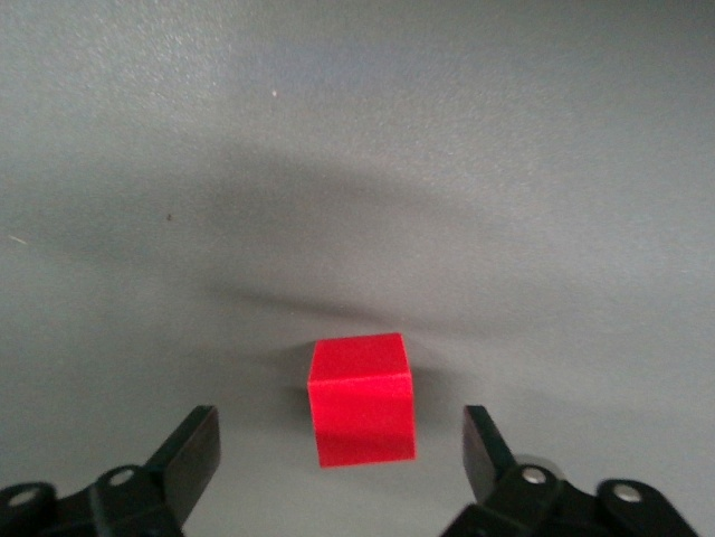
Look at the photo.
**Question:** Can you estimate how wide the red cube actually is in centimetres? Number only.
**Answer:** 3.4

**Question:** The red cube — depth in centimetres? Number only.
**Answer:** 14.5

